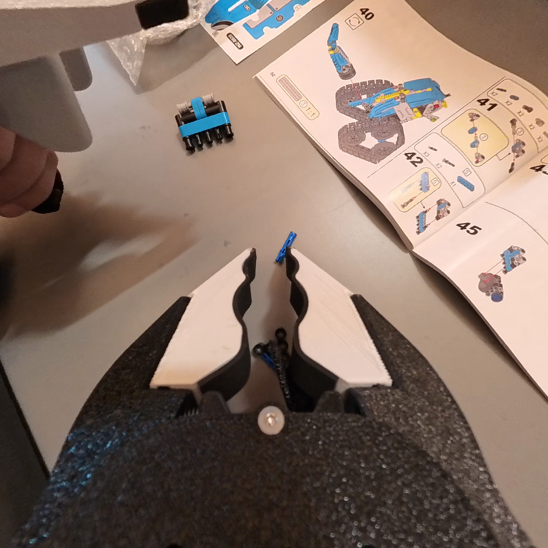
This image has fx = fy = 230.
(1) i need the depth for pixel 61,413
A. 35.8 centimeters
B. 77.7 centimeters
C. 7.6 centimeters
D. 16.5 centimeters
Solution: D
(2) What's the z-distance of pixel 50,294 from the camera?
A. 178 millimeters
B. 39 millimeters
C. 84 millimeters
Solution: A
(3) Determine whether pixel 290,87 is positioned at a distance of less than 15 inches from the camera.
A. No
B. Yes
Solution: B
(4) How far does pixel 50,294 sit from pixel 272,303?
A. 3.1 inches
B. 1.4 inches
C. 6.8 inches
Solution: C
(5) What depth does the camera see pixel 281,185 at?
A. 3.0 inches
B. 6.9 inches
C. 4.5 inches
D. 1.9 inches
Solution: B
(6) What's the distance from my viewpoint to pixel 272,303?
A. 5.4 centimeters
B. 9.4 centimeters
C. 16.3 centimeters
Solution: C
